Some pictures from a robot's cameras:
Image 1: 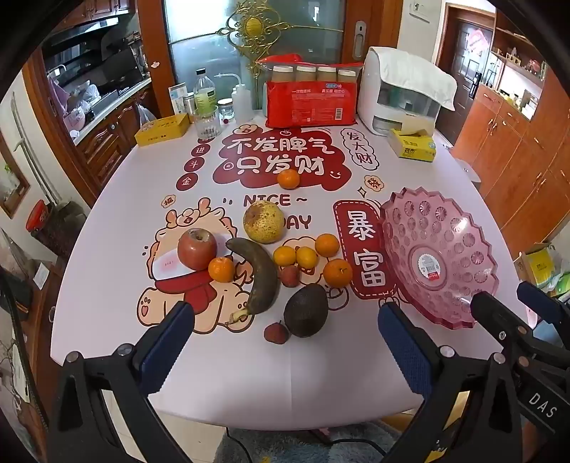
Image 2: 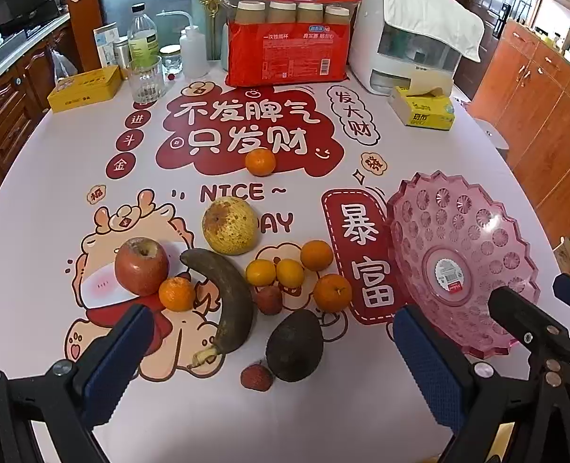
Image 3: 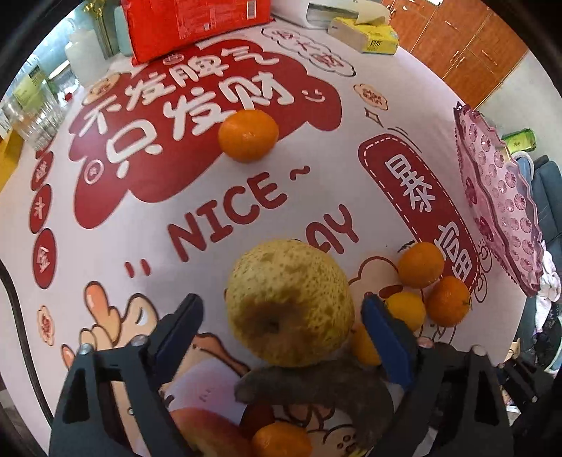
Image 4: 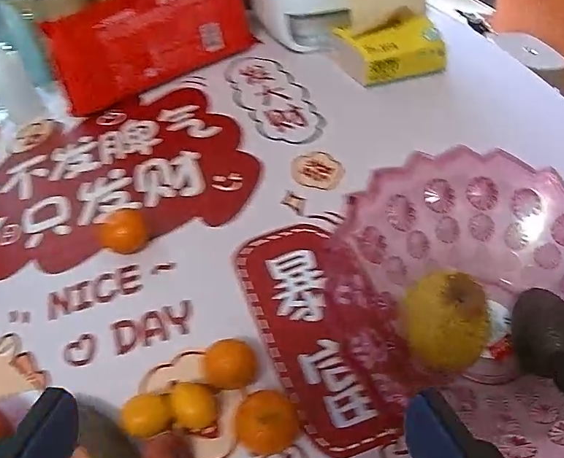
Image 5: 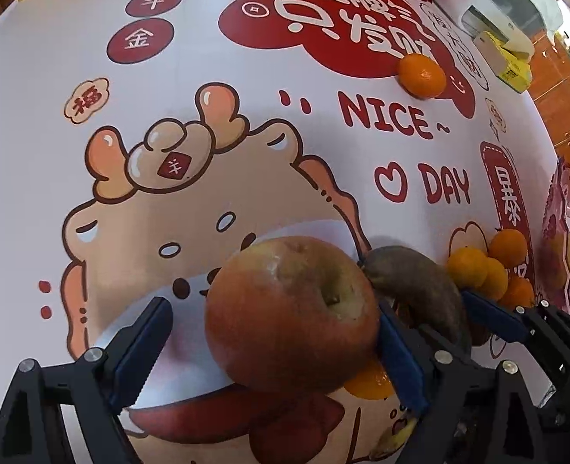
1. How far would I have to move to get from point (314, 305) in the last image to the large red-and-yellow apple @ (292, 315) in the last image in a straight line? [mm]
Around 8 millimeters
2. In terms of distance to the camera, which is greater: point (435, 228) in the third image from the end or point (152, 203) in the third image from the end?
Point (435, 228) in the third image from the end
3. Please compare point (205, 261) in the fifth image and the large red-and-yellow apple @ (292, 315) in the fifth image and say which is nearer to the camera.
The large red-and-yellow apple @ (292, 315) in the fifth image
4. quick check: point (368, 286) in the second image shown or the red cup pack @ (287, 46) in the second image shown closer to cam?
Point (368, 286) in the second image shown
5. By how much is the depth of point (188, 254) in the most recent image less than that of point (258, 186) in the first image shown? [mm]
332 millimeters
